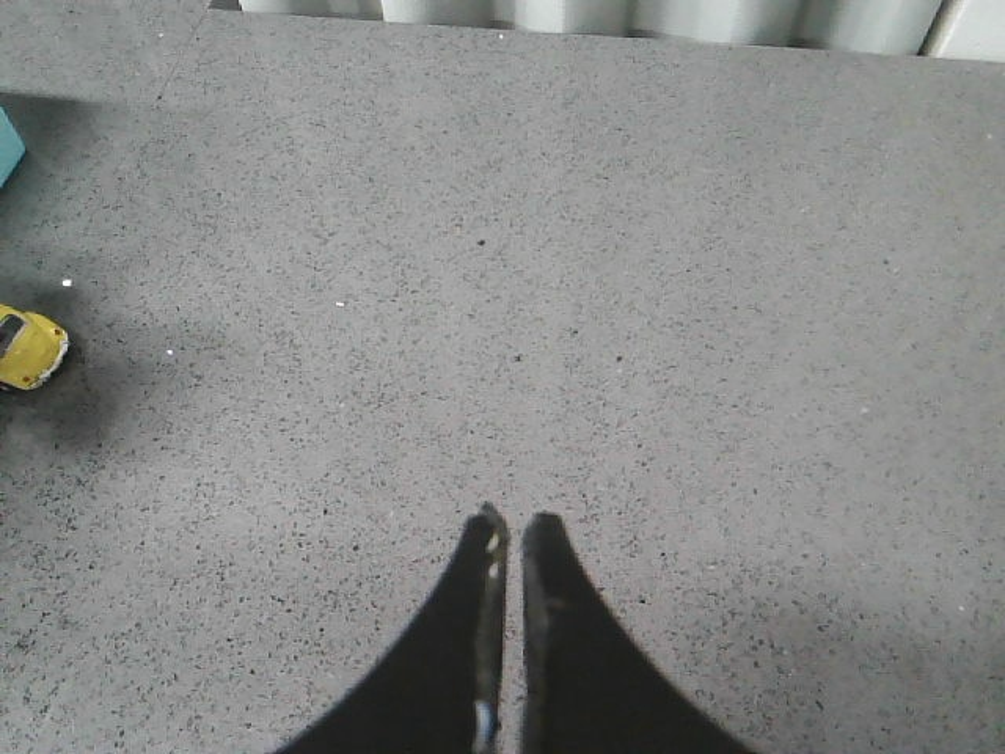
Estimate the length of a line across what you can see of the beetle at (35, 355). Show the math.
Physical span: about 4.4 cm
Opposite edges: (35, 313), (35, 388)
Apparent span = 388 - 313 = 75 px
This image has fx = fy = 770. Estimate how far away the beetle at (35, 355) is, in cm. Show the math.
Depth = focal length * physical span / apparent span = 770 * 4.4 / 75 = 45.2 cm
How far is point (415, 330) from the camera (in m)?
0.471
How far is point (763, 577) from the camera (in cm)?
38.7
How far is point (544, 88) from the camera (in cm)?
57.8
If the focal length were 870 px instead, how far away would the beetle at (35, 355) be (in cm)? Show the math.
Depth = focal length * physical span / apparent span = 870 * 4.4 / 75 = 51.0 cm
